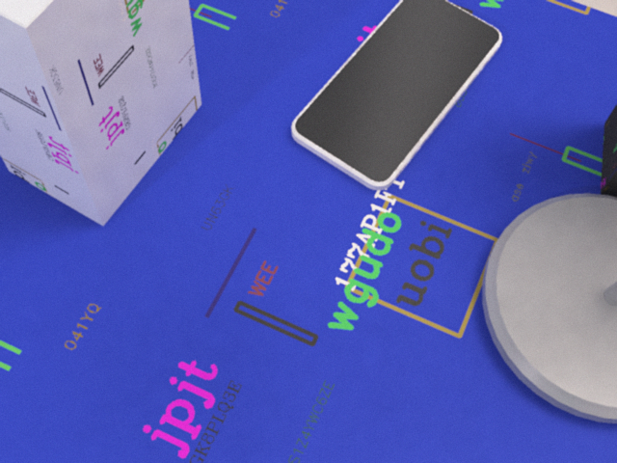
Prompt: Is the phone seen at column 395, row 90 less than 80 cm away from where the picture was taken? Answer yes or no.
Response: yes

Prompt: Which sits in front relative to the camera, pixel column 201, row 29 or pixel column 143, row 44?
Response: pixel column 143, row 44

Prompt: how far past pixel column 517, row 356 is pixel column 366, row 126, depth-wise
Give it in centimeters.
Response: 7.0 cm

Prompt: What's the camera depth reading for pixel column 546, row 207 in centimeters?
Response: 48.4 cm

Prompt: depth from camera for pixel column 470, row 80
Give it in centimeters.
Response: 53.7 cm

